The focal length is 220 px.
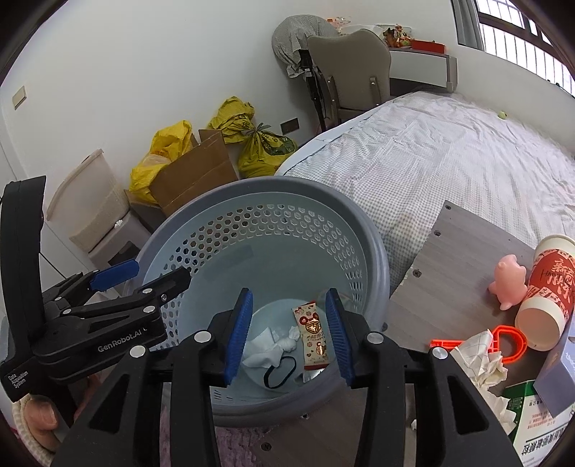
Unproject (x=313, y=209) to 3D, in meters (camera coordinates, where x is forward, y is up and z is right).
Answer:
(0.255, 0.041, 0.030)

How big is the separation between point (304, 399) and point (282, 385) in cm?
26.4

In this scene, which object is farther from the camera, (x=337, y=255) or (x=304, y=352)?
(x=304, y=352)

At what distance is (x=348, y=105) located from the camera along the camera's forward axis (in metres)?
1.061

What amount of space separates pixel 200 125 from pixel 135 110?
39.1 centimetres

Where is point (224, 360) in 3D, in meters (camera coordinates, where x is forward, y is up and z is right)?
(0.069, -0.041, -0.023)

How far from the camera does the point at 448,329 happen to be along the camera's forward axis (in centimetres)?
13.0

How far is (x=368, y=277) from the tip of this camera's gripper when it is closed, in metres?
0.070

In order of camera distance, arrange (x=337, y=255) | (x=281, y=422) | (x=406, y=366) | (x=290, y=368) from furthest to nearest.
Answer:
(x=290, y=368) → (x=337, y=255) → (x=281, y=422) → (x=406, y=366)

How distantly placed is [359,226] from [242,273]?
0.230 metres

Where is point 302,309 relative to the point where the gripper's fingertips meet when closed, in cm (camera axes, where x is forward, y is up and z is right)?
(26.2, -7.9, 2.4)

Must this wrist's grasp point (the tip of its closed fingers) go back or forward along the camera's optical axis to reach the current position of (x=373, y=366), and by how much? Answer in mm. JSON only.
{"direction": "back", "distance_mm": 64}

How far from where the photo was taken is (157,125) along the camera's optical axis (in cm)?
86.9

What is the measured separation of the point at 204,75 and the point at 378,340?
1.350 m

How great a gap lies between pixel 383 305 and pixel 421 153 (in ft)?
1.592

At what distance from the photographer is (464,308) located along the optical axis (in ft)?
0.442

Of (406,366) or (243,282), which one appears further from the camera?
(243,282)

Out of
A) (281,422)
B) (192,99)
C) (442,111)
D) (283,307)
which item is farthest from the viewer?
(192,99)

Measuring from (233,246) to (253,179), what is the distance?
11.0 centimetres

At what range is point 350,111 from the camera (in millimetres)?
1083

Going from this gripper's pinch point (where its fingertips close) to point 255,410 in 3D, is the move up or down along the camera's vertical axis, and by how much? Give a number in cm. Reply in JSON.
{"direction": "down", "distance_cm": 6.3}

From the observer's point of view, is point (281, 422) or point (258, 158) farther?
point (258, 158)

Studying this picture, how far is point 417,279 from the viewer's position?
16.6cm

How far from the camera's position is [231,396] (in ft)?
0.603

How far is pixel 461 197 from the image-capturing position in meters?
0.324

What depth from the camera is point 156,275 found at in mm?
236

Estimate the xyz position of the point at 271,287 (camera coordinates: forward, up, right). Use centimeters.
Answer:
(40.5, -7.8, -3.2)
